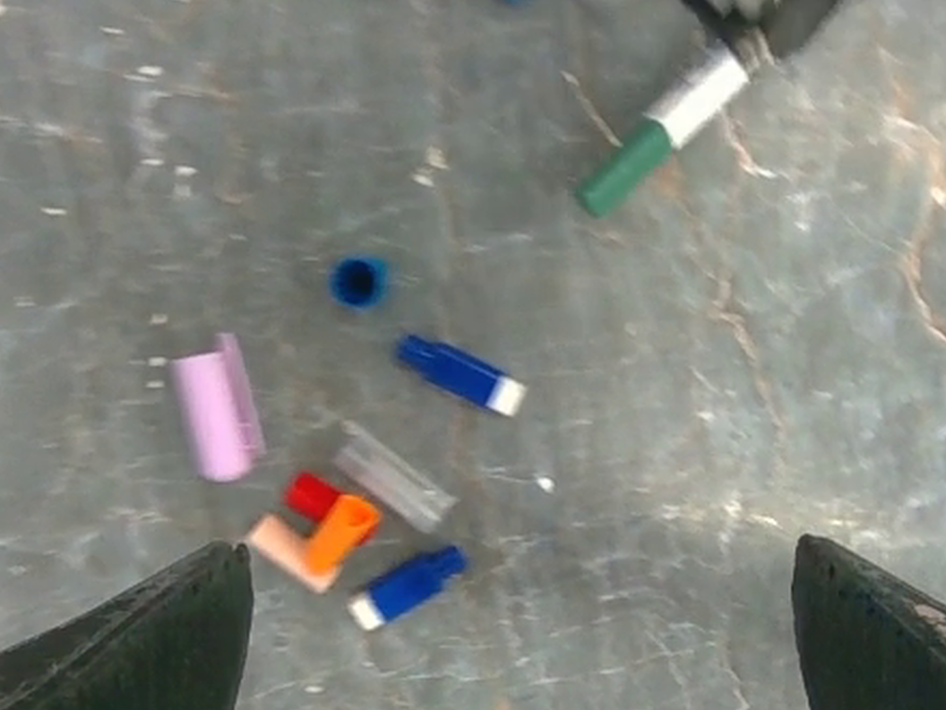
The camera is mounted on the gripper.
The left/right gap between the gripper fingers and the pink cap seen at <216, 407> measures 9.3 cm to the left.
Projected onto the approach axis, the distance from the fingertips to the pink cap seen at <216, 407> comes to 10.8 cm.
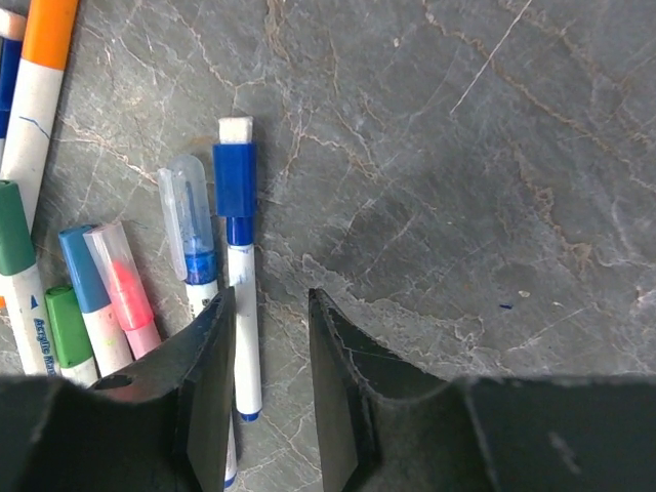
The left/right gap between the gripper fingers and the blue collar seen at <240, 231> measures 1.1 cm to the left.
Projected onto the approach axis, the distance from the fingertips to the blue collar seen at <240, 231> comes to 1.6 cm.
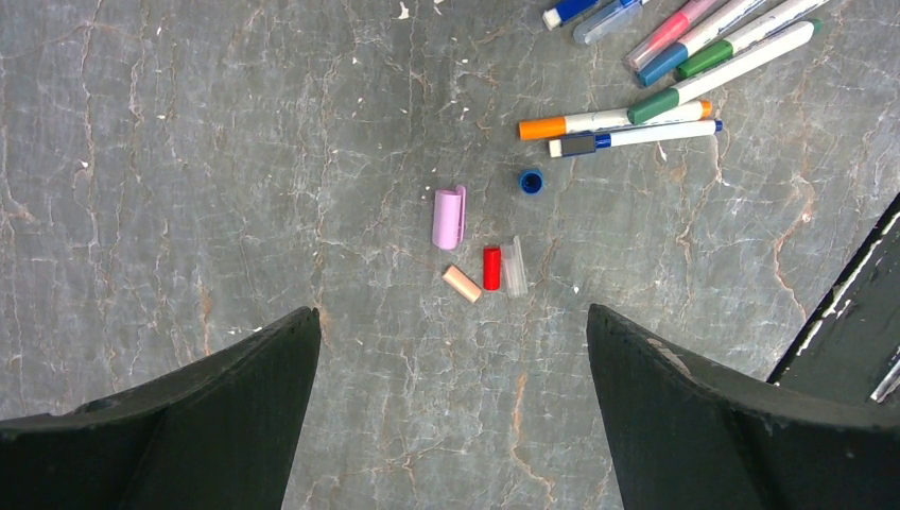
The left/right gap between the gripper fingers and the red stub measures 2.8 cm to the right.
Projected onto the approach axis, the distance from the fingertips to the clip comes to 14.2 cm.
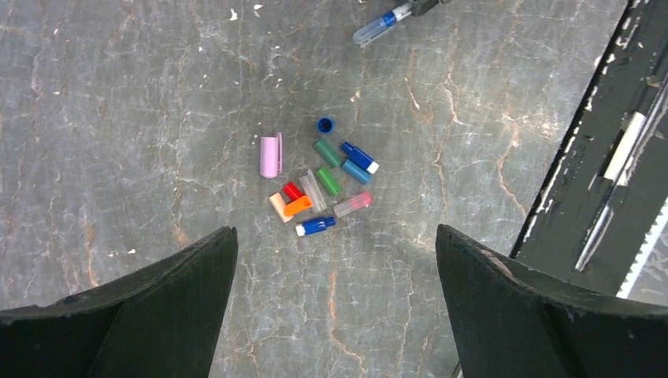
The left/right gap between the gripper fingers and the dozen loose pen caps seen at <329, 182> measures 0.7 cm to the left.
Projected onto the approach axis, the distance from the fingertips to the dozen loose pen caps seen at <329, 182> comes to 14.2 cm.
